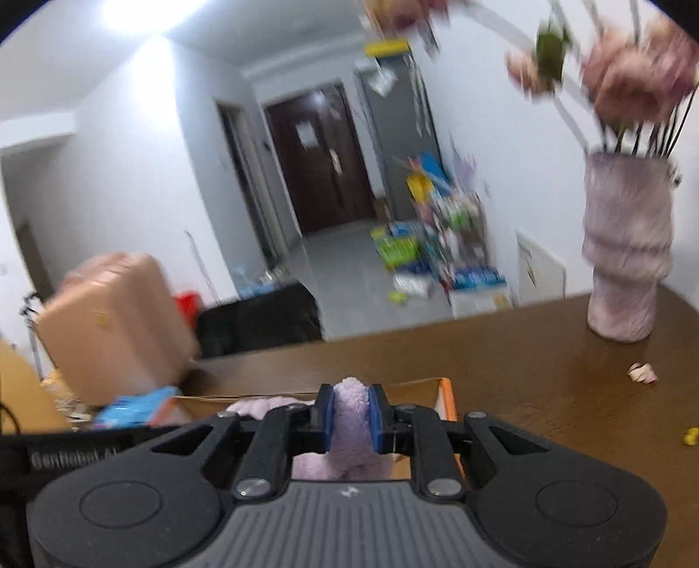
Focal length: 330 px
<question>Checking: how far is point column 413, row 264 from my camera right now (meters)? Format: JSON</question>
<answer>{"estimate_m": 2.57}</answer>
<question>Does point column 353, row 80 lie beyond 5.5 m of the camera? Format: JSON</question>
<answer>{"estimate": false}</answer>
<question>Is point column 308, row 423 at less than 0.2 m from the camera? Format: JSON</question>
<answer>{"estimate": true}</answer>
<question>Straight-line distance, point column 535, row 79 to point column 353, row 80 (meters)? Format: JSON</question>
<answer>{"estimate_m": 4.39}</answer>
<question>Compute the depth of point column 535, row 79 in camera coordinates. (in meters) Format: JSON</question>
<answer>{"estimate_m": 0.25}</answer>
